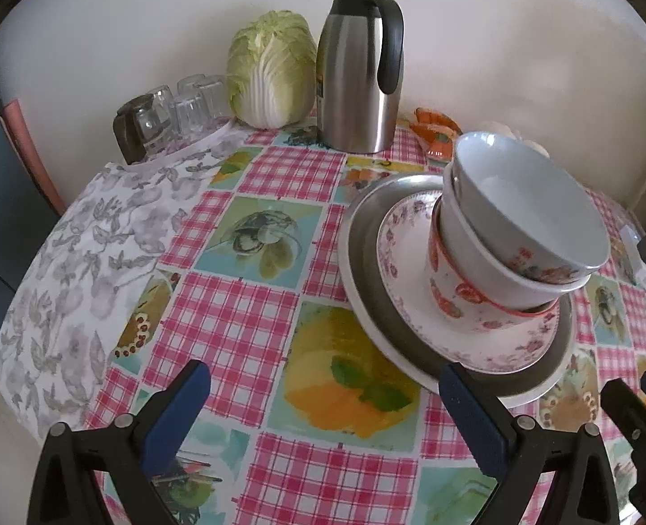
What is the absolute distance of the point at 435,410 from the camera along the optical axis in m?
0.183

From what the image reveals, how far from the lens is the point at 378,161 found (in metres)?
0.379

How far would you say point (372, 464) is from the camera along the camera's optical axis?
0.159m

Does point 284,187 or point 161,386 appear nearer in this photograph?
point 161,386

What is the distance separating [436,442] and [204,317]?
228 millimetres

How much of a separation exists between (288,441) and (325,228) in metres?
0.213

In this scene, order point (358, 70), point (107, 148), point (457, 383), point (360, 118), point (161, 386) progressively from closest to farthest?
point (457, 383), point (161, 386), point (358, 70), point (360, 118), point (107, 148)

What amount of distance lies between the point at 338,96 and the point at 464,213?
29.4cm

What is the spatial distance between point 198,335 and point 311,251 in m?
0.137

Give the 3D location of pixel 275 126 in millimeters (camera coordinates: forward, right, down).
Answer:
(416, -78, -229)

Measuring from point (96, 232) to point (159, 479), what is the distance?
34.9 cm

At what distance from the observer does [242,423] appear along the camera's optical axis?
17.9 centimetres

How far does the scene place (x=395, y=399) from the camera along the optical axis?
0.627 feet

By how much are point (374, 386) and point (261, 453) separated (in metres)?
0.103

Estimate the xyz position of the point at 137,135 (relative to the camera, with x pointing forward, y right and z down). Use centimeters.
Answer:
(37.9, -33.4, -23.8)

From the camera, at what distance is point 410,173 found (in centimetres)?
26.0

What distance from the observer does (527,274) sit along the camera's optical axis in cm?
10.7

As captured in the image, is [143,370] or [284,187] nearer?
[143,370]

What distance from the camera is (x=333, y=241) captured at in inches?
11.32

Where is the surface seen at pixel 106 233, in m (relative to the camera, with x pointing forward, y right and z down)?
(0.306, -0.311, -0.049)

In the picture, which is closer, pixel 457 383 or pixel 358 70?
pixel 457 383

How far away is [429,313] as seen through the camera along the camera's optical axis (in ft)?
0.655

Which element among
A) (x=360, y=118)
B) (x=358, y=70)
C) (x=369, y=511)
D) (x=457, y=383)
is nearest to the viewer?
(x=457, y=383)
